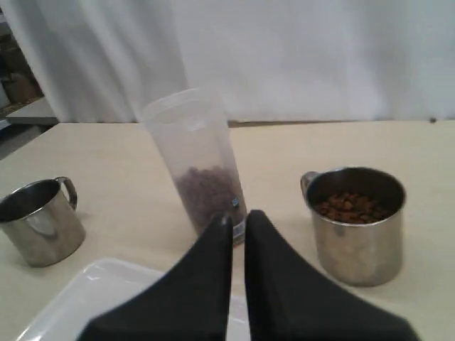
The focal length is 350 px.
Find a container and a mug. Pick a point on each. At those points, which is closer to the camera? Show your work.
Container: at (185, 122), depth ~ 30.9 cm
Mug: at (40, 222), depth ~ 41.6 cm
Compare the depths: 30.9 < 41.6
Closer to the camera: container
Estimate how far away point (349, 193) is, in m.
0.35
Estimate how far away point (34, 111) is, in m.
1.12
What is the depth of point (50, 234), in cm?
43.0
